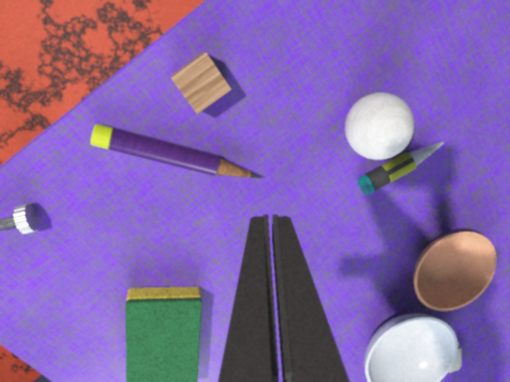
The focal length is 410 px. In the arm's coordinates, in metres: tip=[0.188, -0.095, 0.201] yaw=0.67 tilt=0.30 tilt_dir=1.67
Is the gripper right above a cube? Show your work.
Cube: at (200, 82)
Where the gripper would land: (204, 101)
Error right in the picture ≈ -0.004 m
Error up in the picture ≈ 0.019 m
Picture right, in the arm's axes = (cos(yaw), sin(yaw)) = (cos(0.67), sin(0.67)) = (0.784, 0.621)
Picture up, in the arm's axes = (-sin(yaw), cos(yaw)) = (-0.621, 0.784)
Move = error right * picture right + error up * picture up = -0.004 * (0.784, 0.621) + 0.019 * (-0.621, 0.784) = (-0.015, 0.012) m
Target = tip + move = (0.188, -0.095) + (-0.015, 0.012) = (0.173, -0.083) m
Distance to move = sqrt((-0.015)^2 + 0.012^2) = 0.019 m
Lined up (within 0.02 m)? 0.019 < 0.02, so yes
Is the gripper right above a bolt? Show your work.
Bolt: at (21, 219)
Where the gripper would land: (204, 101)
Error right in the picture ≈ -0.152 m
Error up in the picture ≈ -0.085 m
Picture right, in the arm's axes = (cos(yaw), sin(yaw)) = (cos(0.67), sin(0.67)) = (0.784, 0.621)
Picture up, in the arm's axes = (-sin(yaw), cos(yaw)) = (-0.621, 0.784)
Move = error right * picture right + error up * picture up = -0.152 * (0.784, 0.621) + (-0.085) * (-0.621, 0.784) = (-0.066, -0.161) m
Target = tip + move = (0.188, -0.095) + (-0.066, -0.161) = (0.122, -0.256) m
Distance to move = sqrt((-0.066)^2 + (-0.161)^2) = 0.174 m
Lined up (within 0.02 m)? 0.174 >= 0.02, so no
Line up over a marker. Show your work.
Marker: at (164, 152)
Where the gripper would land: (204, 101)
Error right in the picture ≈ -0.035 m
Error up in the picture ≈ -0.037 m
Picture right, in the arm's axes = (cos(yaw), sin(yaw)) = (cos(0.67), sin(0.67)) = (0.784, 0.621)
Picture up, in the arm's axes = (-sin(yaw), cos(yaw)) = (-0.621, 0.784)
Move = error right * picture right + error up * picture up = -0.035 * (0.784, 0.621) + (-0.037) * (-0.621, 0.784) = (-0.004, -0.051) m
Target = tip + move = (0.188, -0.095) + (-0.004, -0.051) = (0.184, -0.146) m
Distance to move = sqrt((-0.004)^2 + (-0.051)^2) = 0.051 m
Already lined up (within 0.02 m)? 0.051 >= 0.02, so no
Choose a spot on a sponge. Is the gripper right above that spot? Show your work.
Sponge: at (162, 334)
Where the gripper would land: (204, 101)
Error right in the picture ≈ -0.051 m
Error up in the picture ≈ -0.210 m
Picture right, in the arm's axes = (cos(yaw), sin(yaw)) = (cos(0.67), sin(0.67)) = (0.784, 0.621)
Picture up, in the arm's axes = (-sin(yaw), cos(yaw)) = (-0.621, 0.784)
Move = error right * picture right + error up * picture up = -0.051 * (0.784, 0.621) + (-0.210) * (-0.621, 0.784) = (0.090, -0.196) m
Target = tip + move = (0.188, -0.095) + (0.090, -0.196) = (0.278, -0.291) m
Distance to move = sqrt(0.090^2 + (-0.196)^2) = 0.216 m
Lined up (within 0.02 m)? 0.216 >= 0.02, so no
